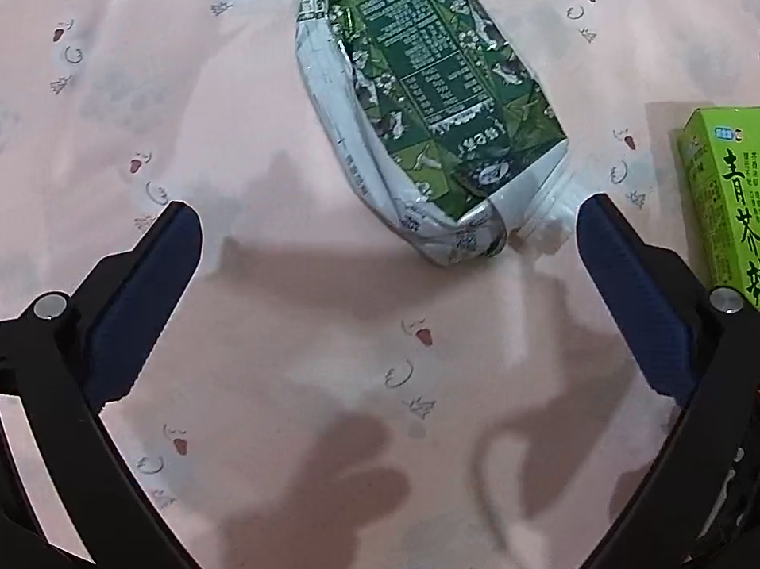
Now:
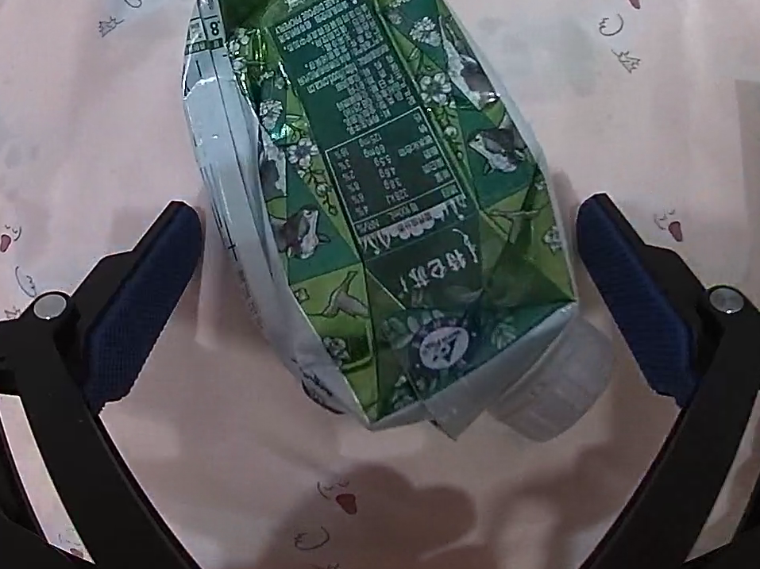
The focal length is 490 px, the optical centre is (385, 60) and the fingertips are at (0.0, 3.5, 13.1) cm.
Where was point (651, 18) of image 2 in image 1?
[603, 8]
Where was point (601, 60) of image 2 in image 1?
[570, 34]
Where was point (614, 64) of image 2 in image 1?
[578, 37]
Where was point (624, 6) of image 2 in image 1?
[584, 0]
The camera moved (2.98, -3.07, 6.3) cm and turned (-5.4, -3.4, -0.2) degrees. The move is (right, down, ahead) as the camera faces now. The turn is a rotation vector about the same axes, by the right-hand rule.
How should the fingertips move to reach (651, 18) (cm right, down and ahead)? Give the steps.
In image 1: (603, 8)
Lens distortion: large, but it has little effect on this depth
Without the rotation = (603, 8) rotated by (5.4, 3.4, 0.2) degrees = (643, -41)
Parallax in y = -41 - 18 = -59 px
Pixels from centre = -41 - 60 = -101 px
Depth = (focal length * move down - pixels from centre * move ahead) / parallax = (490 * (-3.07) - (-101) * 6.3) / (-59) = (-1504.3 - (-636.3)) / (-59) = -868 / (-59) = 14.7 cm
Right of the camera: about 9.0 cm
Down from the camera: about -1.4 cm
Offset = (right, down, depth) - fingertips = (9.0, -1.4, 14.7) - (0.0, 3.5, 13.1) = (9.0, -4.9, 1.6) cm
Between the fingers? no
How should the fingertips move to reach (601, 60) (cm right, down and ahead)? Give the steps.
In image 1: (570, 34)
Lens distortion: small
Without the rotation = (570, 34) rotated by (5.4, 3.4, 0.2) degrees = (606, -13)
Parallax in y = -13 - 60 = -73 px
Pixels from centre = -13 - 60 = -73 px
Depth = (focal length * move down - pixels from centre * move ahead) / parallax = (490 * (-3.07) - (-73) * 6.3) / (-73) = (-1504.3 - (-459.9)) / (-73) = -1044.4 / (-73) = 14.3 cm
Right of the camera: about 6.7 cm
Down from the camera: about 0.0 cm
Offset = (right, down, depth) - fingertips = (6.7, 0.0, 14.3) - (0.0, 3.5, 13.1) = (6.7, -3.5, 1.2) cm
Between the fingers? no
